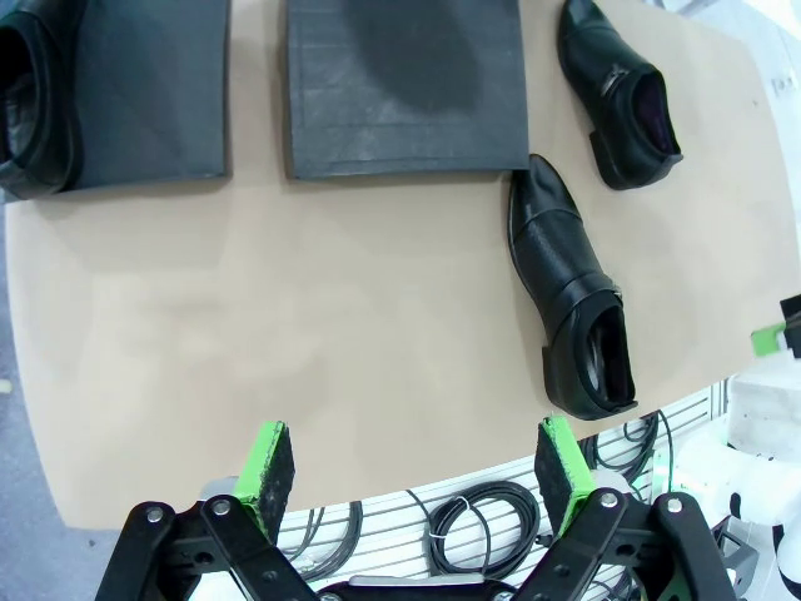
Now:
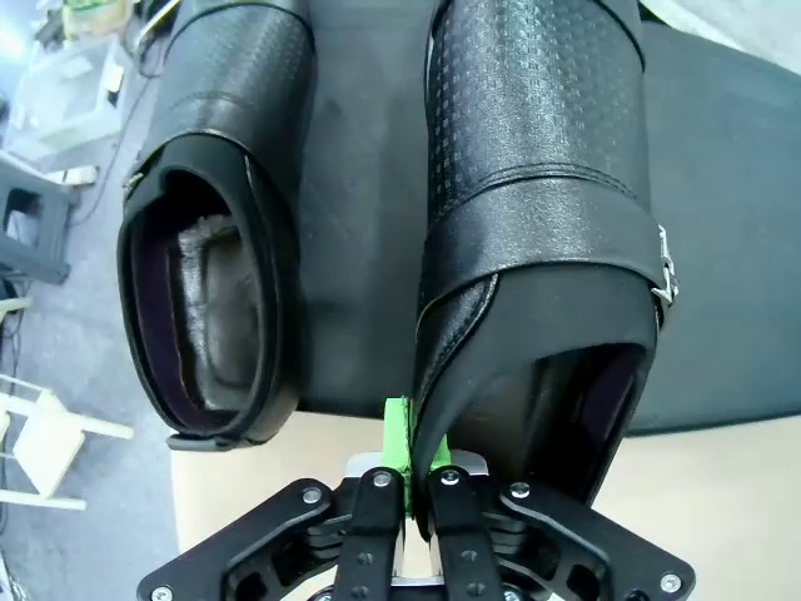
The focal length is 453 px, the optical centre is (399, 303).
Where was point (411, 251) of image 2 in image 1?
[137, 72]
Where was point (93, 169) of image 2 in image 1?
out of view
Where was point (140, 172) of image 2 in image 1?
out of view
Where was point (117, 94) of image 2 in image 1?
out of view
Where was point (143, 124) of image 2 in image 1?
out of view
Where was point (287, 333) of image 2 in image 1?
[54, 110]
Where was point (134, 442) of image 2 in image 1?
[11, 393]
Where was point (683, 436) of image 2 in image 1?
[391, 205]
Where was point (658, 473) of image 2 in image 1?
[373, 236]
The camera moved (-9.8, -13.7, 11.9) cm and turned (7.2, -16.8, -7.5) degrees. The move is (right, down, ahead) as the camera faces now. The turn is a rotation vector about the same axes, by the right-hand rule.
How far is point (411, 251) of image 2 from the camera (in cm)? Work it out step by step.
In image 1: (137, 72)
Lens distortion: too large to triangulate
Depth by eye: about 23.3 cm
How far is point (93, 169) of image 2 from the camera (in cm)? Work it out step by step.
In image 1: out of view, so can't triangulate
Depth by eye: about 122.0 cm
